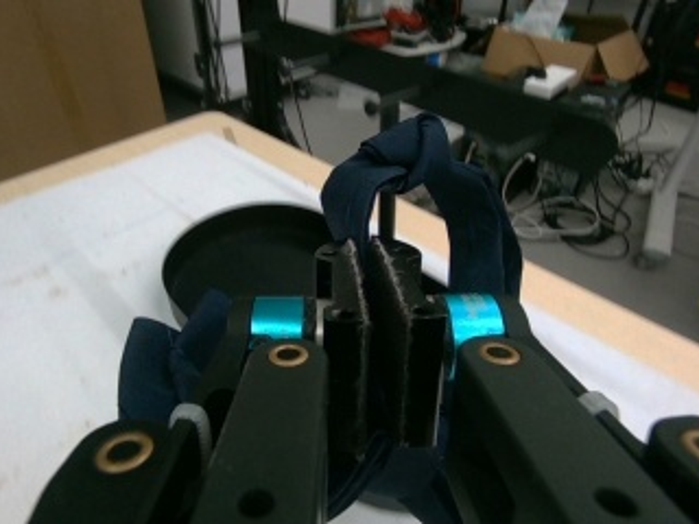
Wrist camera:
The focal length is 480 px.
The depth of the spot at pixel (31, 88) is 1.6 m.
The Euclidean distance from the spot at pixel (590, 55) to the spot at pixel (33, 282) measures 2.5 m.
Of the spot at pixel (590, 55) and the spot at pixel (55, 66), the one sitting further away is the spot at pixel (590, 55).
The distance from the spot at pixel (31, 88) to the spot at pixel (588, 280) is 1.9 m.
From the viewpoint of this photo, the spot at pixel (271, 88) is 1.3 m away.
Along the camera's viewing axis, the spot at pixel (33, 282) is 0.4 m out.
